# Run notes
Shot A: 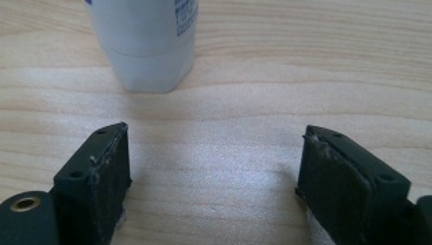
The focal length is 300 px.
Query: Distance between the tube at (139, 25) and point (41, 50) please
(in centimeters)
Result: 7.1 cm
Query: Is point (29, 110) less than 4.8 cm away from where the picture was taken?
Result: nope
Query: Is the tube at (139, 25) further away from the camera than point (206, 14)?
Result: nope
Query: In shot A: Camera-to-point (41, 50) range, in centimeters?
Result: 13.1 cm
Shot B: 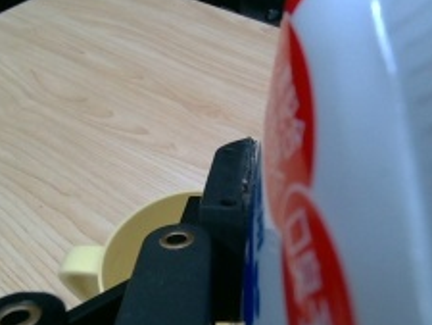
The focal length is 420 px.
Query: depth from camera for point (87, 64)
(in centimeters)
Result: 51.0 cm
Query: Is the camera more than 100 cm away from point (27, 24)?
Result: nope
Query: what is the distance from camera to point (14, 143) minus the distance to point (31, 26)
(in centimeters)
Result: -15.4 cm
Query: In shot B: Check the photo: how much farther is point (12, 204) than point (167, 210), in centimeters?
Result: 13.7 cm
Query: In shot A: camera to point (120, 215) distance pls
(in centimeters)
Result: 8.9 cm
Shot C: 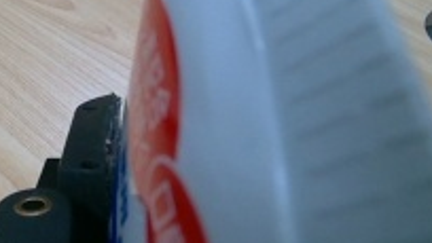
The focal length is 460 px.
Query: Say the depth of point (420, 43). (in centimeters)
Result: 31.8 cm
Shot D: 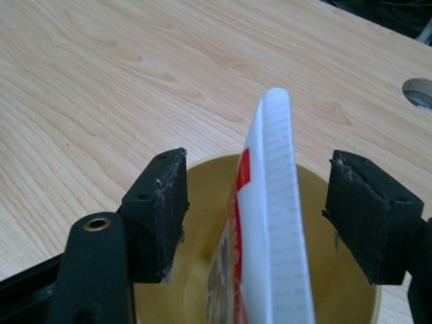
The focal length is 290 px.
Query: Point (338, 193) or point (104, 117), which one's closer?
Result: point (338, 193)
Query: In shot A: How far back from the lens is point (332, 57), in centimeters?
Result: 14.1 cm
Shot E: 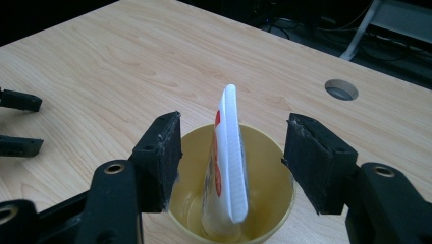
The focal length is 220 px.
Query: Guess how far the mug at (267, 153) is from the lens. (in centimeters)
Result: 16.5 cm
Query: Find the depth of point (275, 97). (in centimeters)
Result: 33.0 cm
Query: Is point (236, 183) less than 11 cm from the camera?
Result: yep
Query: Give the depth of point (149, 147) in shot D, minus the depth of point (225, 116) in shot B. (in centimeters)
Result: -17.6 cm
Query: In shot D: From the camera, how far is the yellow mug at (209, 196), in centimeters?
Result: 13.2 cm
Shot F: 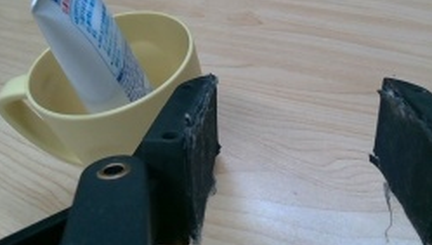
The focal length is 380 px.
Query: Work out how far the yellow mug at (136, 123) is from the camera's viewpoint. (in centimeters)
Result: 18.2 cm
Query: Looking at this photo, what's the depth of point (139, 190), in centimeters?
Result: 6.7 cm
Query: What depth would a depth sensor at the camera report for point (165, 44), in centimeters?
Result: 23.6 cm
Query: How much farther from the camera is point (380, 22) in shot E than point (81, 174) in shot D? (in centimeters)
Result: 101.4 cm
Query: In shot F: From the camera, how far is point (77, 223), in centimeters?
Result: 6.1 cm
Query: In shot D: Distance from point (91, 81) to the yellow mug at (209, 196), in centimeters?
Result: 22.4 cm
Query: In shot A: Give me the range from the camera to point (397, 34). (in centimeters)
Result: 15.1 cm
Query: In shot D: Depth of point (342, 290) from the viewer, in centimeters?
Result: 10.8 cm
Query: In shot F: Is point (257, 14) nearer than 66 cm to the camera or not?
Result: yep
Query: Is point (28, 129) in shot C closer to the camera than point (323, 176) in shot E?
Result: nope
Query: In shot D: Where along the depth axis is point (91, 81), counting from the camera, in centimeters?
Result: 29.6 cm
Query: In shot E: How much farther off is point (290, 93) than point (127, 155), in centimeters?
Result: 7.3 cm
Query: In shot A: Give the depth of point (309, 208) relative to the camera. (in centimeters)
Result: 9.9 cm
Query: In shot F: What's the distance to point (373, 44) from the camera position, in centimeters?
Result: 31.7 cm
